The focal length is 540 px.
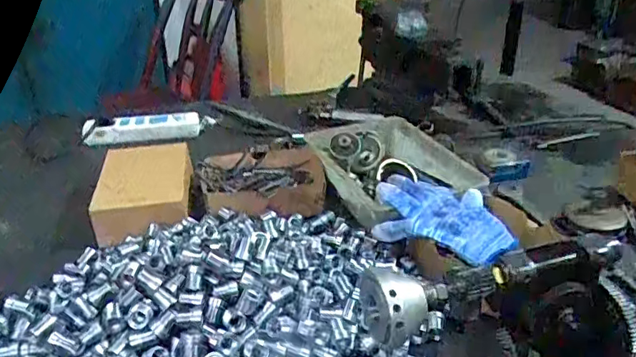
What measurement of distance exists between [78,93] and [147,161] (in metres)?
0.295

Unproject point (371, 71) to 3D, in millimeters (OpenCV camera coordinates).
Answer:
(128, -257, 1302)

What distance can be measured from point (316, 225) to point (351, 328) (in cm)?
20.4

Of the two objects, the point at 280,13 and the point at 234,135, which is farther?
the point at 280,13

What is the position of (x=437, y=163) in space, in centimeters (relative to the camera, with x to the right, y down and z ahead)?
(17.7, -2.3, 80.0)

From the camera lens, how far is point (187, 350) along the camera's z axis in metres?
0.482

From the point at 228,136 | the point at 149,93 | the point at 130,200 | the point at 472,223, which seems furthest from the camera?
the point at 149,93

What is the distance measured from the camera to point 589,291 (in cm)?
39.3

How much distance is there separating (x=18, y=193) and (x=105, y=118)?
192 mm

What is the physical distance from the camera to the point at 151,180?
2.387 feet

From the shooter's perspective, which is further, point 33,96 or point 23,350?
point 33,96

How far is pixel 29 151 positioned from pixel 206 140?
30.6cm

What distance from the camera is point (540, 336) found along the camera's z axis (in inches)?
15.97

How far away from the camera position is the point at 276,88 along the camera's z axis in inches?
90.11

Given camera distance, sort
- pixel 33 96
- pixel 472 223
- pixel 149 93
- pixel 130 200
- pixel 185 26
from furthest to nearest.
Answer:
pixel 185 26 → pixel 149 93 → pixel 33 96 → pixel 130 200 → pixel 472 223

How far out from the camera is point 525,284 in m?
0.383

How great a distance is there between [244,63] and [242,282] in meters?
1.799

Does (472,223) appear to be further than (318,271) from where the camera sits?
Yes

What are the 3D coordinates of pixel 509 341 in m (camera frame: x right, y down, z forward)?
(0.145, 0.124, 0.411)

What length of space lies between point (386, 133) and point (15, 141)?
625 mm

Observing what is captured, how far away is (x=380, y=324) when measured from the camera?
0.356 meters

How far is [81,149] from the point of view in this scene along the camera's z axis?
965 mm

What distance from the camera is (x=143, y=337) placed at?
0.480 metres
